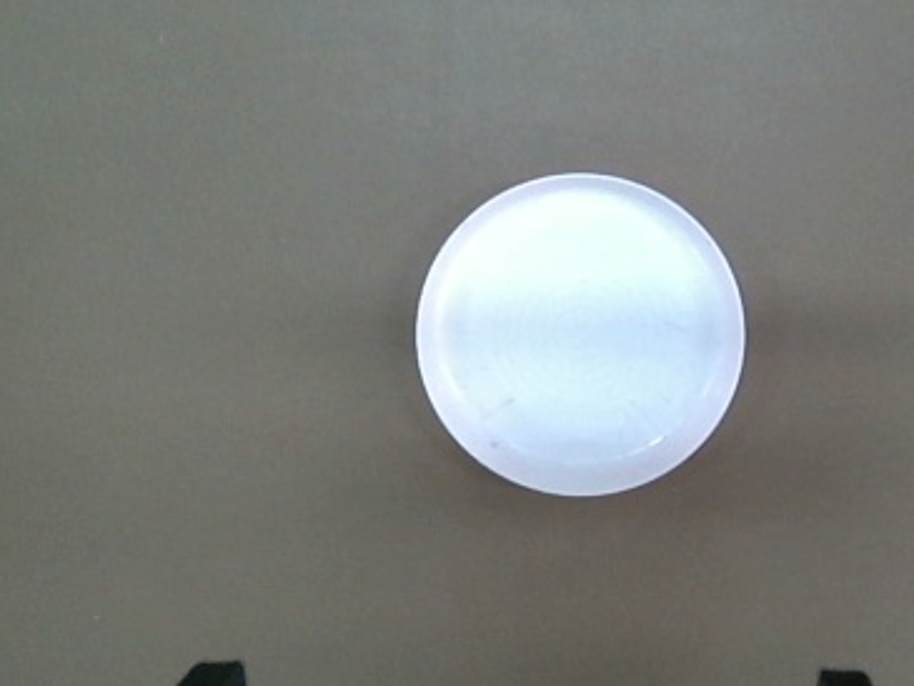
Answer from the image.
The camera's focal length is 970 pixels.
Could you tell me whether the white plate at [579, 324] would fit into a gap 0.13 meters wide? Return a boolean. False
